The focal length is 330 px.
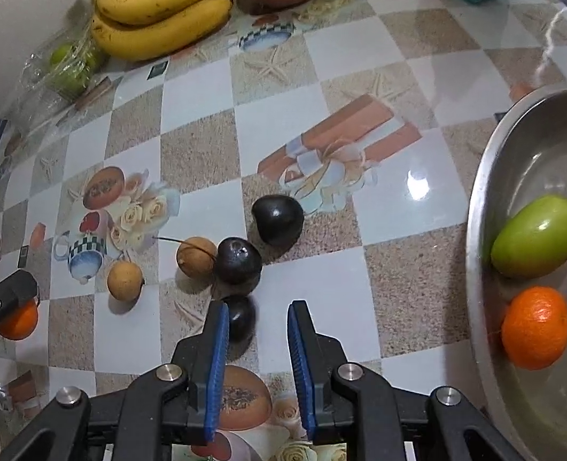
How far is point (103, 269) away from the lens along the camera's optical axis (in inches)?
8.84

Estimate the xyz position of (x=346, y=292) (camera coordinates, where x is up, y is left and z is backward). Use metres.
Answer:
(-0.033, -0.034, -0.170)

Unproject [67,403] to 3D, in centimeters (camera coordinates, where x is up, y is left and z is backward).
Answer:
(-4.2, 5.0, -5.7)

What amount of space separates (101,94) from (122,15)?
9.6cm

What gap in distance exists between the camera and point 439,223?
0.166 meters

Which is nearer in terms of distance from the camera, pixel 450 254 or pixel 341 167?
pixel 450 254

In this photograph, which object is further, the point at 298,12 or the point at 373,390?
the point at 298,12

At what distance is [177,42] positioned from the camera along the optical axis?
0.271 metres

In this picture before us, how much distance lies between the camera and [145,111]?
0.857 feet

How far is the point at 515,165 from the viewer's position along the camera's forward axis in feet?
0.479

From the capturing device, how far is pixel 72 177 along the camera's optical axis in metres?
0.273

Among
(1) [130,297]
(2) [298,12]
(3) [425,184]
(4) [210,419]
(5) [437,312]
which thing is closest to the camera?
(4) [210,419]

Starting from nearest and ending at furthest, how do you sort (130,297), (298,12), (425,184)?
(425,184)
(130,297)
(298,12)

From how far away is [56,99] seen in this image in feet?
1.153

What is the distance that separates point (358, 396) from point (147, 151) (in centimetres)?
24.2

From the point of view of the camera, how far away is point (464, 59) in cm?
18.8

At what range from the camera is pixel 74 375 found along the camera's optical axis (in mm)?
203

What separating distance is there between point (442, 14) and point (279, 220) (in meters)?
0.224

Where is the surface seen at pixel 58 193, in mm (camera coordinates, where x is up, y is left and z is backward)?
(38, 226, -274)

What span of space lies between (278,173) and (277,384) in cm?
12.6

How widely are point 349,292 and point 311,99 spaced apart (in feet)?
0.430

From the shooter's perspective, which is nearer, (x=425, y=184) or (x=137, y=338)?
(x=425, y=184)

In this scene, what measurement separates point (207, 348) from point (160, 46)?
300mm
